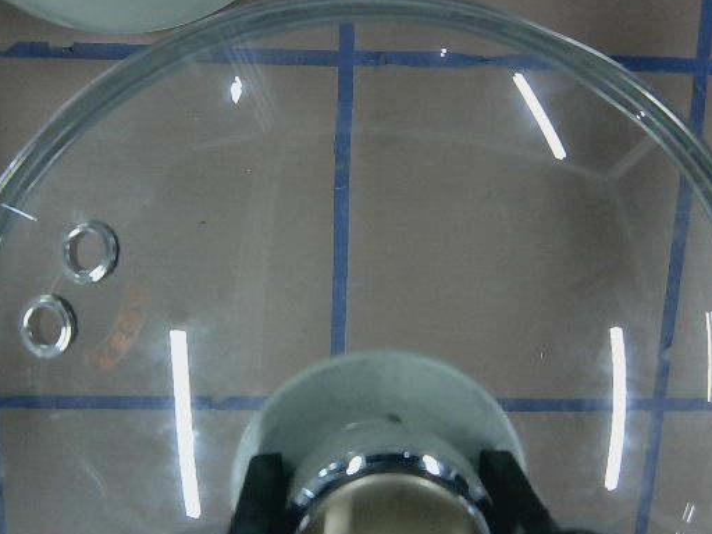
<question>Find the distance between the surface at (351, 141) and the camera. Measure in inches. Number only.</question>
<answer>16.7</answer>
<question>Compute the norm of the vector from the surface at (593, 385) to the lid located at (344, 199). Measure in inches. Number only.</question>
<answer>8.9</answer>
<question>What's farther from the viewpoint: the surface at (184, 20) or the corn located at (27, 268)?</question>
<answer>not in view</answer>
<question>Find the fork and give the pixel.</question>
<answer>not found</answer>
